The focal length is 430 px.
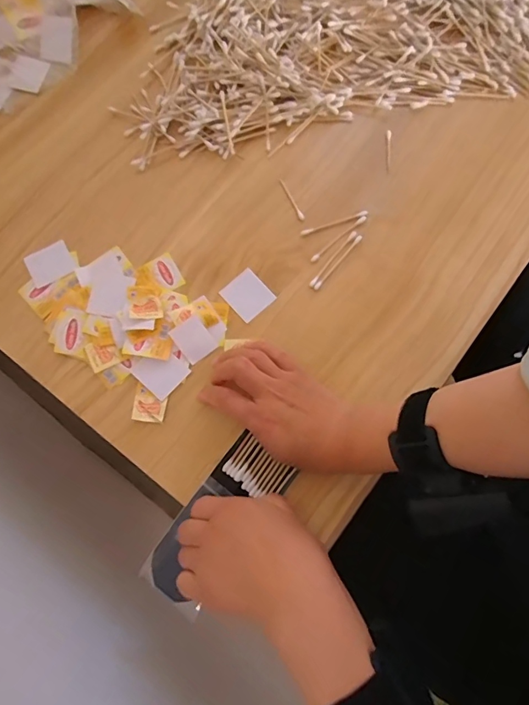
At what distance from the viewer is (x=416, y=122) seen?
46.6cm

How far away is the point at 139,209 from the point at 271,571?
0.363 meters

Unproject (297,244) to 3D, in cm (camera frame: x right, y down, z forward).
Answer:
(3.3, -10.6, 43.2)

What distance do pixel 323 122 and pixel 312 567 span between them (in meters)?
0.431

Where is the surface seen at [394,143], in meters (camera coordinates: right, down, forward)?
(0.137, -0.220, 0.460)

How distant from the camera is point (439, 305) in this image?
1.369 ft

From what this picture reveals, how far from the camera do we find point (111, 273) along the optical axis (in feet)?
1.400

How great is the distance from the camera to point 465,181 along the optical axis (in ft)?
1.473

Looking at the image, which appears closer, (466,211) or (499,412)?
(499,412)

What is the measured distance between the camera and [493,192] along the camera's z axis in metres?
0.447

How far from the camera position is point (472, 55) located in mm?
479

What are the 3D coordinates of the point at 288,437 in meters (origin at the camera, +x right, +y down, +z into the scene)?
(0.019, 0.068, 0.344)

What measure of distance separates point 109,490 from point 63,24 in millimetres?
580

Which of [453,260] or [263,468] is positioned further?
[453,260]

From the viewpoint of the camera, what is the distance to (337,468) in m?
0.337

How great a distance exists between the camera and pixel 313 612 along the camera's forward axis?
256 mm

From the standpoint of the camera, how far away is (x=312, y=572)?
0.272m

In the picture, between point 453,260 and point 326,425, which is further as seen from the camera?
point 453,260

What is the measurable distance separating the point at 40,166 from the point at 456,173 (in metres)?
0.447

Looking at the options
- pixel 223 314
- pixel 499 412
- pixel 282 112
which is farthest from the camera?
pixel 282 112

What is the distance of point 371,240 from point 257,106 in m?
0.186

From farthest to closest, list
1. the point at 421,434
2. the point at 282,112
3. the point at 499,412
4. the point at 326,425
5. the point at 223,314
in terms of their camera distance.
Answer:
the point at 282,112 > the point at 223,314 > the point at 326,425 > the point at 421,434 > the point at 499,412

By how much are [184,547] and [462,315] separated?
12.69 inches
